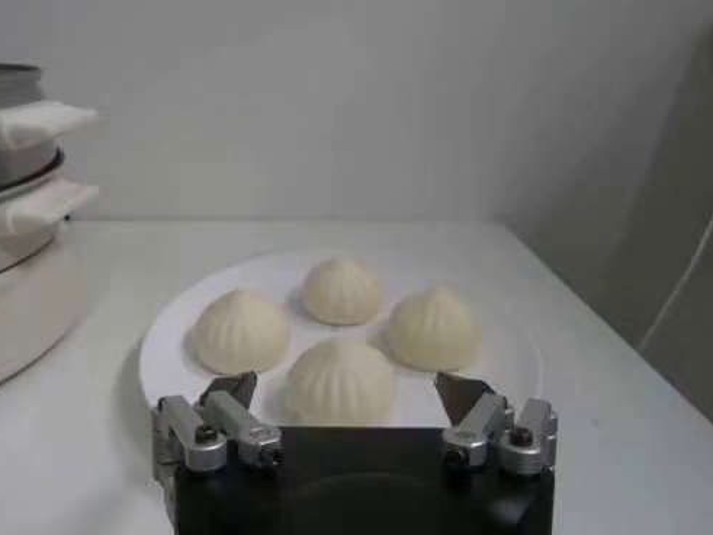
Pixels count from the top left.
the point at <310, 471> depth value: 14 cm
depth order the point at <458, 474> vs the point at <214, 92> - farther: the point at <214, 92>
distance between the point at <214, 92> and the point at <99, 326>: 33 cm
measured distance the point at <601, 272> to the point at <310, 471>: 75 cm
